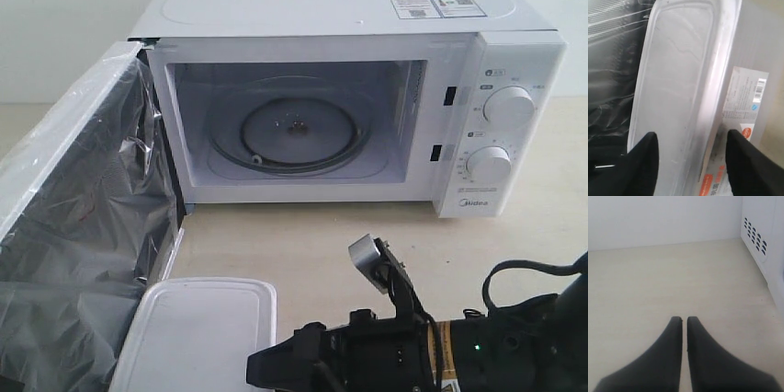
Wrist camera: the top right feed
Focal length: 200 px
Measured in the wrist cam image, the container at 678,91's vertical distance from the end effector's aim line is 0.022m up.
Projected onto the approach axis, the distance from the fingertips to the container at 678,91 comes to 0.037m.
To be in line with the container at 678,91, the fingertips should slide 0.009m to the left.
